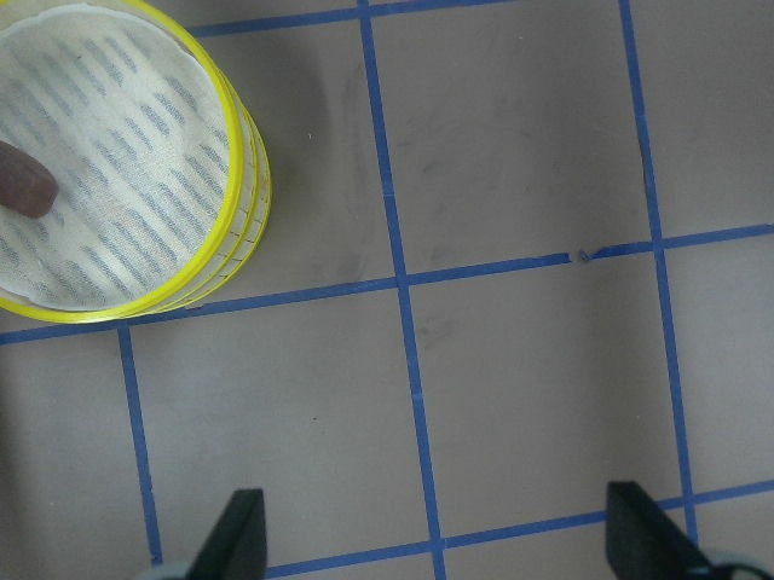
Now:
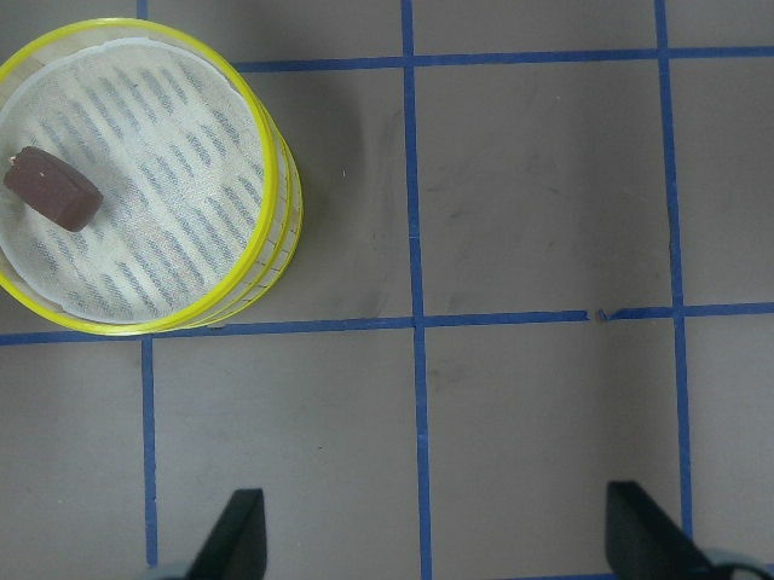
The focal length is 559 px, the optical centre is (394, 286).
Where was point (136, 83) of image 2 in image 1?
[79, 55]
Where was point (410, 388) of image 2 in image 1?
[400, 348]
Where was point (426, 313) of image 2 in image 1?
[408, 271]
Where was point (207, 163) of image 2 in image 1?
[166, 134]
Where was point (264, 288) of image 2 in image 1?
[240, 261]
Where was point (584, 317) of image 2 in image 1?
[566, 259]
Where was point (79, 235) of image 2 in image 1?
[38, 222]
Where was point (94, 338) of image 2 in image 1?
[68, 331]
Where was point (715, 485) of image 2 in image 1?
[707, 411]
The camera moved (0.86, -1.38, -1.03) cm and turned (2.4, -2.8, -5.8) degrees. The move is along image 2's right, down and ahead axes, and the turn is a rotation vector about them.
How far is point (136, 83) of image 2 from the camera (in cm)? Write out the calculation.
In image 1: (79, 55)
Lens distortion: small
With the camera's turn undone = (79, 55) rotated by (-2.4, 2.8, 5.8) degrees = (141, 59)
Parallax in y = 59 - 83 = -24 px
Pixels from centre = 59 - 286 = -227 px
Depth = (focal length · move down - pixels from centre · move ahead) / parallax = (559 · (-1.38) - (-227) · (-1.03)) / (-24) = (-771.42 - 233.81) / (-24) = -1005.23 / (-24) = 41.9 cm
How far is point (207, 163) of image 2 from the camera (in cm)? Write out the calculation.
In image 1: (166, 134)
Lens distortion: small
With the camera's turn undone = (166, 134) rotated by (-2.4, 2.8, 5.8) degrees = (214, 141)
Parallax in y = 141 - 163 = -22 px
Pixels from centre = 141 - 286 = -145 px
Depth = (focal length · move down - pixels from centre · move ahead) / parallax = (559 · (-1.38) - (-145) · (-1.03)) / (-22) = (-771.42 - 149.35) / (-22) = -920.77 / (-22) = 41.9 cm
